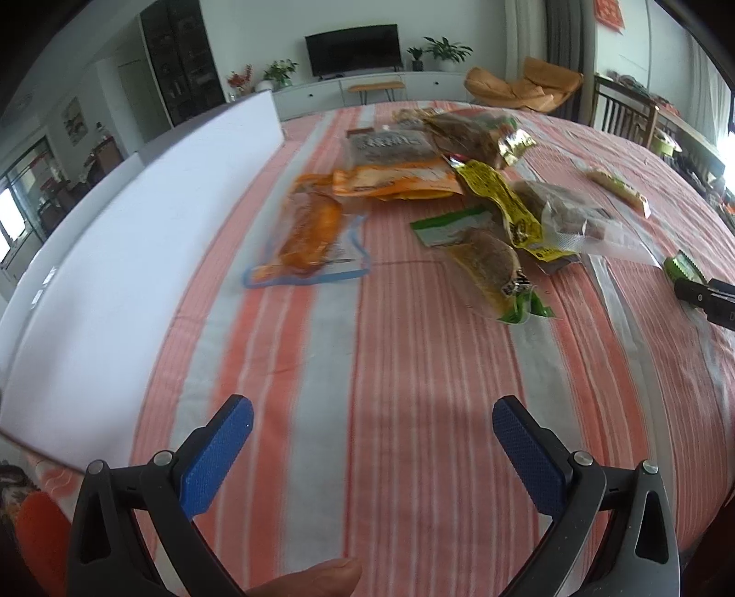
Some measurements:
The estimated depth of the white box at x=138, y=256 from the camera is 5.3 inches.
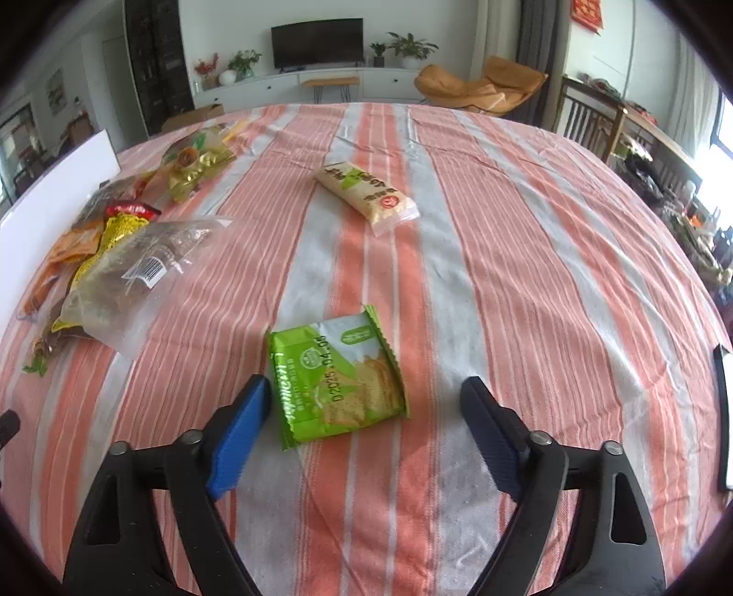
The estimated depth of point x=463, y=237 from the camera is 7.0 inches.
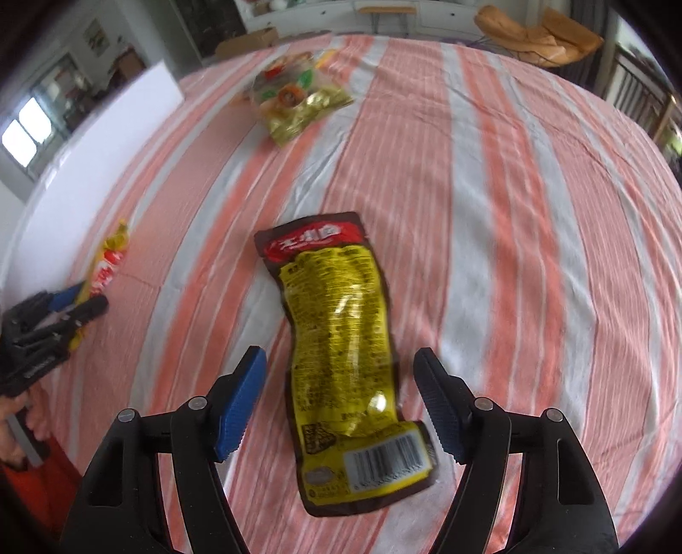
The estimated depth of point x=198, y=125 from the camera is 10.1 inches.
